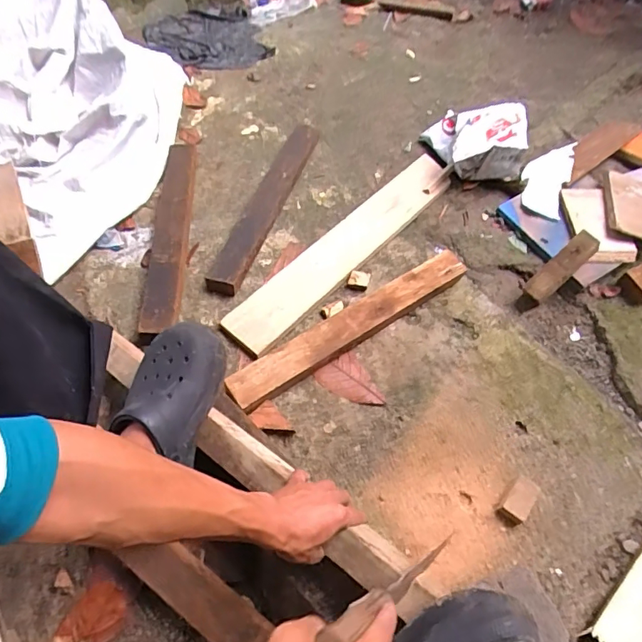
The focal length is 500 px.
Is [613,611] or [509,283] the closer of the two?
[613,611]

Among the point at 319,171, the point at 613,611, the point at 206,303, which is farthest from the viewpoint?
the point at 319,171

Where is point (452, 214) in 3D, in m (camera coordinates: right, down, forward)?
(0.289, -0.234, 1.098)

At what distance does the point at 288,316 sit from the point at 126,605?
50.8cm

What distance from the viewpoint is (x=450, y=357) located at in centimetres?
90.9

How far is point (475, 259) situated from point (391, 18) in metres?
1.070

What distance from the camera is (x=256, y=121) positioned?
4.173ft

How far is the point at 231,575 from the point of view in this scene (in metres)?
0.714

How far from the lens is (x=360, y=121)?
131.2 cm

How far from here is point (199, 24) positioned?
161.5cm

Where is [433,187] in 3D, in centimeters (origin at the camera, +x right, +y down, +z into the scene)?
(25.3, -30.1, 112.1)

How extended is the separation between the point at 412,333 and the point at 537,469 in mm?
308

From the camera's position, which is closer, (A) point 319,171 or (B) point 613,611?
(B) point 613,611

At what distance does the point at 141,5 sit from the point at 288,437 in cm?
127.6

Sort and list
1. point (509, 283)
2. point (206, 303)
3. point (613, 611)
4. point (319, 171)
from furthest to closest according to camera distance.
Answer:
point (319, 171) → point (509, 283) → point (206, 303) → point (613, 611)

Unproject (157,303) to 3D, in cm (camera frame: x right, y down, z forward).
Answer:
(-28.7, -3.1, 87.2)

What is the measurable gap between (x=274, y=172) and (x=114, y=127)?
1.141 feet

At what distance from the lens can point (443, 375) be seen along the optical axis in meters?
0.887

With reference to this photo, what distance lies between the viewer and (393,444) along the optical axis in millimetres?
807

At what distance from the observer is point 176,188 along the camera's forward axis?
105.6 centimetres

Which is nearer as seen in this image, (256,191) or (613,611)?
(613,611)

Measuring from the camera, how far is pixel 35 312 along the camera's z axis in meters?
0.436

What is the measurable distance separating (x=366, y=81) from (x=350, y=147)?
36.2 centimetres
